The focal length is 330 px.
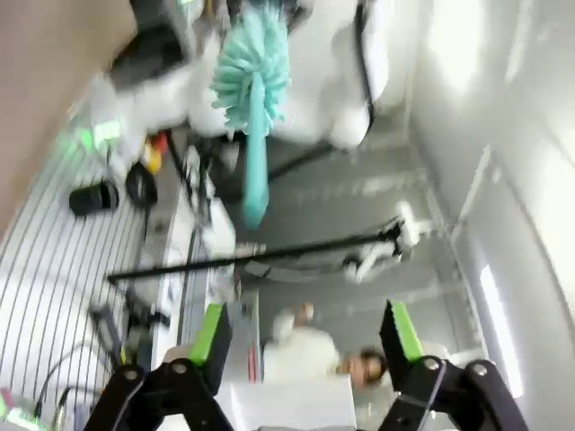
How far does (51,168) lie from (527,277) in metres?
2.493

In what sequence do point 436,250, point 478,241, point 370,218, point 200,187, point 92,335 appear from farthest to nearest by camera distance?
point 370,218 → point 436,250 → point 478,241 → point 200,187 → point 92,335

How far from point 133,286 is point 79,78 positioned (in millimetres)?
586

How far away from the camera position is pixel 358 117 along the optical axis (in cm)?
70.3

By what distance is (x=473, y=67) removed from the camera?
1985mm

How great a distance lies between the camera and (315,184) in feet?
10.887

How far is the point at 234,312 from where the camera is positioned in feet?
3.450

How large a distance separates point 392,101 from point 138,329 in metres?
3.769

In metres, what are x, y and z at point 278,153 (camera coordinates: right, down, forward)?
(-0.121, -0.731, 3.519)

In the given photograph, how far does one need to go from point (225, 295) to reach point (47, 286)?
0.718 m

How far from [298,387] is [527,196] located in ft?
6.306

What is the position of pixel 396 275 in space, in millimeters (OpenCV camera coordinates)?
(923, 469, 2664)

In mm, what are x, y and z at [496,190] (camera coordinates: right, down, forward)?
(1540, -221, 2073)

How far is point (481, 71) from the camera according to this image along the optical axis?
1.900 meters

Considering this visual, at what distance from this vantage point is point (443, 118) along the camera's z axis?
2.725m

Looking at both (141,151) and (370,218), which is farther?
(370,218)

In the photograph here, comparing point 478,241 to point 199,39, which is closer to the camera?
point 199,39

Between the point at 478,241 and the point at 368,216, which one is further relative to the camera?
the point at 368,216

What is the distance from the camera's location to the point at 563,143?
1.247 metres

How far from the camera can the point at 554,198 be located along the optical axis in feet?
4.609

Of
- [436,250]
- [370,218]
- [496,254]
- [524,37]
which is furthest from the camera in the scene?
[370,218]

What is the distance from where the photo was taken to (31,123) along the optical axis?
378mm

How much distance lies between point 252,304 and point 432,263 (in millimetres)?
2139
